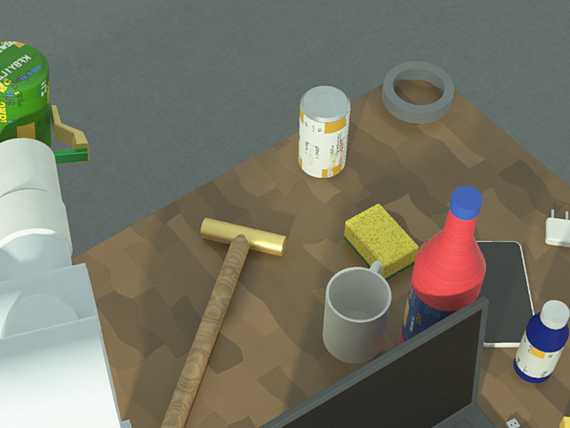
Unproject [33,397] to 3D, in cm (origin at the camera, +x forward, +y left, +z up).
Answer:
(60.5, 15.3, -11.2)

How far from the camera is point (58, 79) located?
2429 mm

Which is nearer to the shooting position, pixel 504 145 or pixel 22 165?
pixel 22 165

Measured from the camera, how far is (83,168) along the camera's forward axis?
7.416 feet

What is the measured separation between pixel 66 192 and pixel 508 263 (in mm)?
1215

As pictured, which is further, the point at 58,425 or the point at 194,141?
the point at 194,141

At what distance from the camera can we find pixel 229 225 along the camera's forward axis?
130.2 centimetres

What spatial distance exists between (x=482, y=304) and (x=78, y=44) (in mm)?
1722

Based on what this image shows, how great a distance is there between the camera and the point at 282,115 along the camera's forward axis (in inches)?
93.05

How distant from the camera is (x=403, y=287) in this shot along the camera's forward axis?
4.191 feet

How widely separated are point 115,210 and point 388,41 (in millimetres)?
834

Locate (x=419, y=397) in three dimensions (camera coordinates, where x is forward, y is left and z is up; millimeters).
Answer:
(1076, -145, -198)

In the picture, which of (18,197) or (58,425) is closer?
(58,425)

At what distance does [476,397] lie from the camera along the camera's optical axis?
1.158 m

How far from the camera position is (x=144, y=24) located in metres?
2.550

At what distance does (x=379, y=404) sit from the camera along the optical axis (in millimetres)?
1034

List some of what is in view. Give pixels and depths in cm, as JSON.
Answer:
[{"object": "bottle", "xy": [542, 342], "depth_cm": 112.7}, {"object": "hammer", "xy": [216, 307], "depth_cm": 122.7}]

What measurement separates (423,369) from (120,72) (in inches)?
62.66
